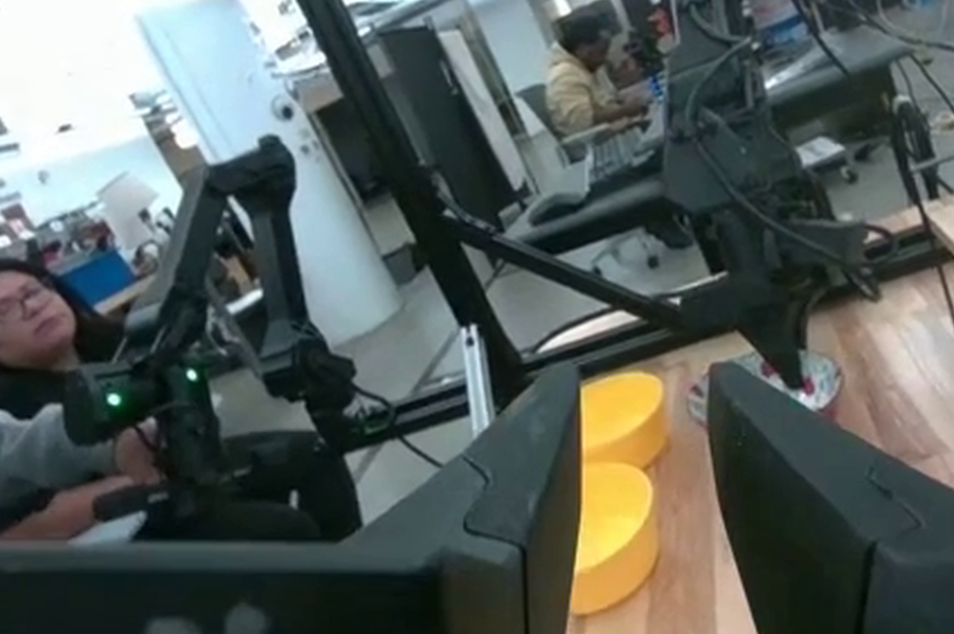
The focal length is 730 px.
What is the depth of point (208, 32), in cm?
384.0
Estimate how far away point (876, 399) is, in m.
0.582
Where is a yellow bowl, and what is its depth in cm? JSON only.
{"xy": [619, 515], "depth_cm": 51.1}
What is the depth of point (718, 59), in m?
0.600
